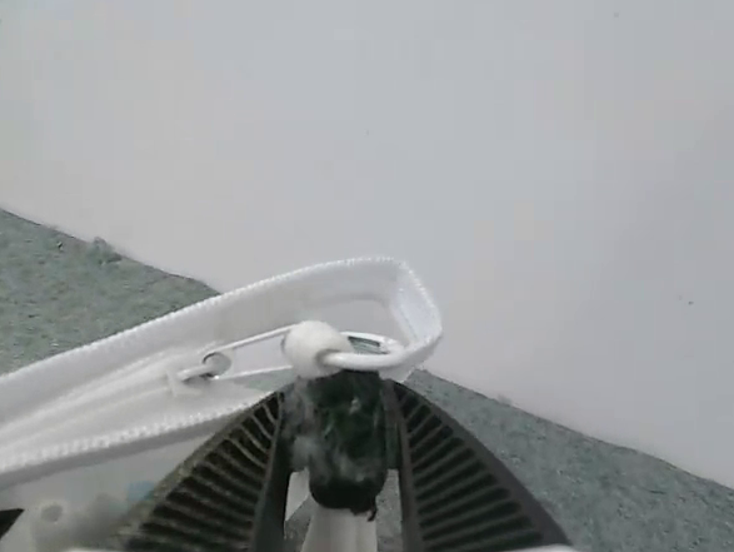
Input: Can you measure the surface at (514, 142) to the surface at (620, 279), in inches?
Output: 5.4 in
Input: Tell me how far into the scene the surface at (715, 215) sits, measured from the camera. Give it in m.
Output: 0.388 m
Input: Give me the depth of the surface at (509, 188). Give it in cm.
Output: 43.8 cm
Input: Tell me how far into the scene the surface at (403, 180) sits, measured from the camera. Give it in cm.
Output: 46.9 cm
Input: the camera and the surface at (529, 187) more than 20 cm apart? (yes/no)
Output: Yes
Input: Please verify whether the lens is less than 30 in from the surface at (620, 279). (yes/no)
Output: Yes
